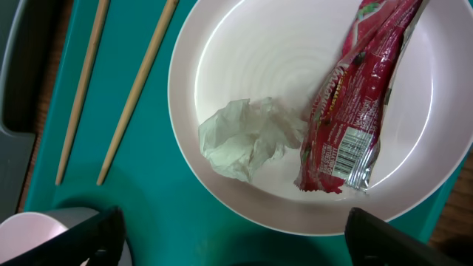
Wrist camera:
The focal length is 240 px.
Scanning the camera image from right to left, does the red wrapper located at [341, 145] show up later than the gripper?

No

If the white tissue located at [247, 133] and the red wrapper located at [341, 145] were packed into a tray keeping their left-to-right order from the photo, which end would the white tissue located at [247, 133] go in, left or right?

Left

